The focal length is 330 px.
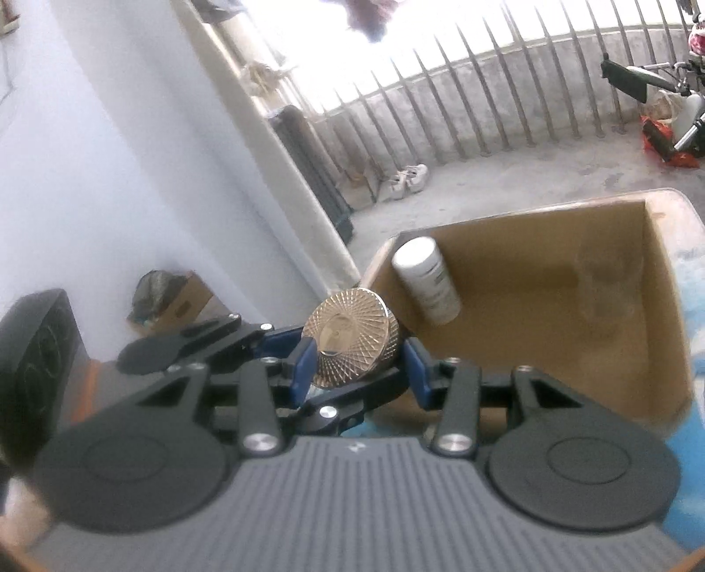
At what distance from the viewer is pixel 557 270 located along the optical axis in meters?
0.346

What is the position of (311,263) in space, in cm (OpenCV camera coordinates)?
(-18.8, -2.8, 128.2)

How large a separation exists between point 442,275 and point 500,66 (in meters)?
1.704

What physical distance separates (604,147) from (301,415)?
6.230ft

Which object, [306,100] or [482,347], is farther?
[306,100]

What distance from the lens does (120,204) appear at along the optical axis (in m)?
1.116

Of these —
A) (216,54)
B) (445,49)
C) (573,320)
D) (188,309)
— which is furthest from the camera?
(445,49)

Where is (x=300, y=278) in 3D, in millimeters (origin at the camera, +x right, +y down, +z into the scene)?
(-254, 33, 1398)

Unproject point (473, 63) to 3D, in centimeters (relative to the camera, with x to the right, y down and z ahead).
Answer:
(63.7, -116.9, 150.7)

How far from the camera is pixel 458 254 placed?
15.93 inches

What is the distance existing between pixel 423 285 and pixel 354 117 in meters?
2.020

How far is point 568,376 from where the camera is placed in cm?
28.3

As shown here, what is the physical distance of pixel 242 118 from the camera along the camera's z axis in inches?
39.03

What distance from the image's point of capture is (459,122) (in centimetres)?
183.1

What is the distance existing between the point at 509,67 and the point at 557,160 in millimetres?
586

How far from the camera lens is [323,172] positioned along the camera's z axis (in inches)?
65.93

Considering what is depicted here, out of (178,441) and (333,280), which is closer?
(178,441)

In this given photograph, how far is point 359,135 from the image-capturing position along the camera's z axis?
85.74 inches

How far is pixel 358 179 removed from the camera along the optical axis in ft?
7.309

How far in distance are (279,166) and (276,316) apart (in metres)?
0.595

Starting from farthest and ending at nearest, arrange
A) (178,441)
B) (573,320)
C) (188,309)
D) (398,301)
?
(188,309) → (398,301) → (573,320) → (178,441)

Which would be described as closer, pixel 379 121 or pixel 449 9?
pixel 449 9

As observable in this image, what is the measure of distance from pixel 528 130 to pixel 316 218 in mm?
1368
